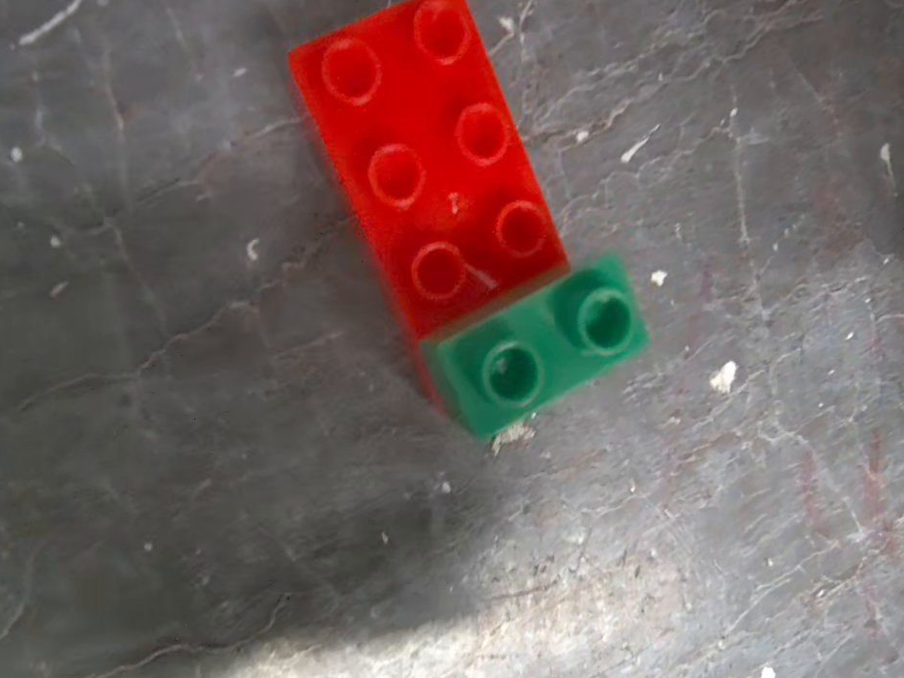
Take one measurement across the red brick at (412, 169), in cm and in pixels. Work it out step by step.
Real size: about 3.0 cm
Edges: (347, 198), (514, 126)
Size in pixels = sqrt((514 - 347)^2 + (198 - 126)^2) = 182 px
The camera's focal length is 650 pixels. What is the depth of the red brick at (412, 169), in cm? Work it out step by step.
Distance from the camera = focal length * real size / size in pixels = 650 * 3.0 / 182 = 10.7 cm
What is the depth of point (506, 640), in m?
0.14
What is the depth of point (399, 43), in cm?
10.7
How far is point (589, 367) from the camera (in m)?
0.10
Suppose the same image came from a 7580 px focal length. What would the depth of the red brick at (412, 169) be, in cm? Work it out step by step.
Distance from the camera = focal length * real size / size in pixels = 7580 * 3.0 / 182 = 124.9 cm
